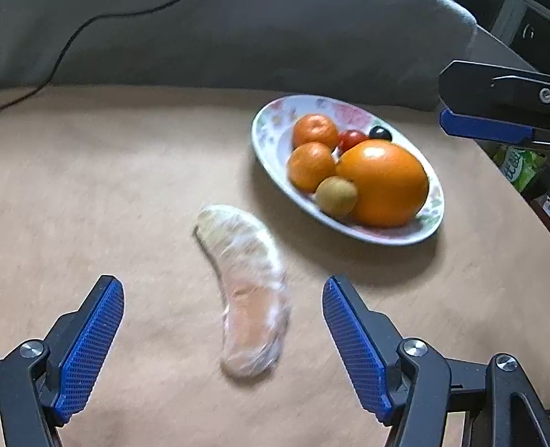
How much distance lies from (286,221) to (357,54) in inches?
10.08

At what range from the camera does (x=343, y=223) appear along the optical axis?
0.236 meters

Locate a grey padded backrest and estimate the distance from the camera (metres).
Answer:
(120,6), 0.232 metres

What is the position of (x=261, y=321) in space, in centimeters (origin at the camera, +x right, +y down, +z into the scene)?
(-0.6, 4.9, 16.6)

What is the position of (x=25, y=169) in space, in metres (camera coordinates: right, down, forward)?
(-0.174, -0.035, 0.192)

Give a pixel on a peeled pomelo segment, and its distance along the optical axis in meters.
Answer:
(250, 292), 0.182 meters

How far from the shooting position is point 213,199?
237 mm

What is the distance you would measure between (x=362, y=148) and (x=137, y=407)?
8.51 inches

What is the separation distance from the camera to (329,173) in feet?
0.782

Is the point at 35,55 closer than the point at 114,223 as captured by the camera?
No

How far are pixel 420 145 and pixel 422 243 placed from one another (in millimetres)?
186

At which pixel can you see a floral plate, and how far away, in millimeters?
[270,139], 272 millimeters

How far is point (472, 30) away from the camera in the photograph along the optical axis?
1.291ft

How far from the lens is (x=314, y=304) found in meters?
0.206

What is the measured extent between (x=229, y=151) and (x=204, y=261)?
0.368 feet

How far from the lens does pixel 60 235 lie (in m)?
0.175

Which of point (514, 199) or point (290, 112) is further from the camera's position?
point (514, 199)

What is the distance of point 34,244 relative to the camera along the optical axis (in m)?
0.164

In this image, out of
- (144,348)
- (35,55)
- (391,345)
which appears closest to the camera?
(391,345)

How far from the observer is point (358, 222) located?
0.247 meters
